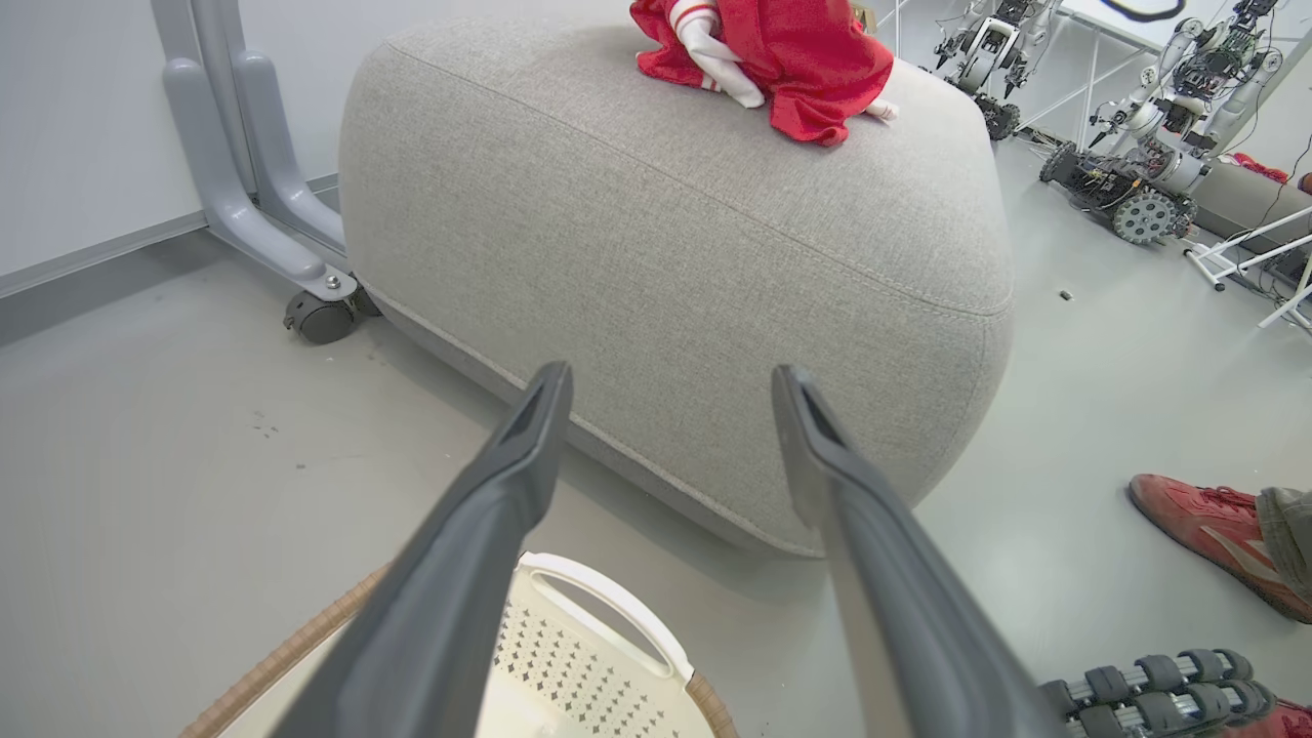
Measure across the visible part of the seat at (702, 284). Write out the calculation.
Physical size ≈ 52.9 cm
Edge pixels: (344, 226), (1013, 335)
Size in the image = √((1013 − 344)² + (335 − 226)²) = 678 px
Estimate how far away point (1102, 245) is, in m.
1.69
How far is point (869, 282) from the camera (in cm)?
29.4
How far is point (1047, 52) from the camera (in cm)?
272.7
